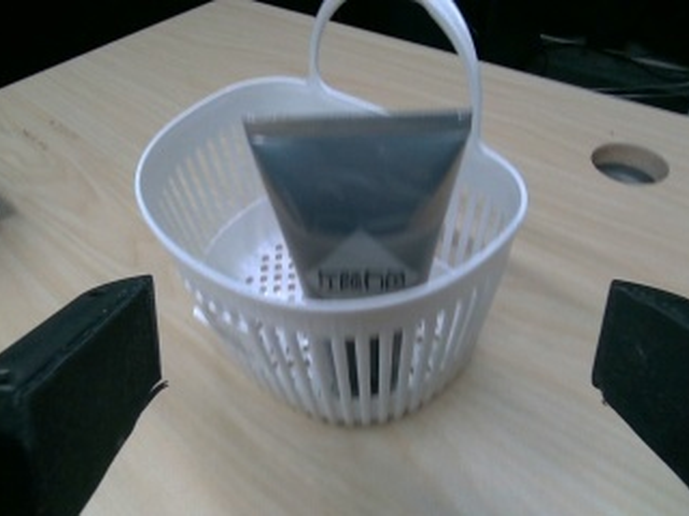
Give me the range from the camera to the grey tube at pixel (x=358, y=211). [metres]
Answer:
0.134 m
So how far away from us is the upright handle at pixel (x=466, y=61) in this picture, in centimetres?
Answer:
16.9 cm
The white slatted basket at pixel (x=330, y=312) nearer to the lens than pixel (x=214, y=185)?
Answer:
yep
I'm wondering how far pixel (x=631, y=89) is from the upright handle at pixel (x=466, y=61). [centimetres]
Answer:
180.3 cm
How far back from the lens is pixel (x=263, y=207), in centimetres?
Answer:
28.1 cm
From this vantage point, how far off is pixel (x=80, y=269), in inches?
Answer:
11.6 in
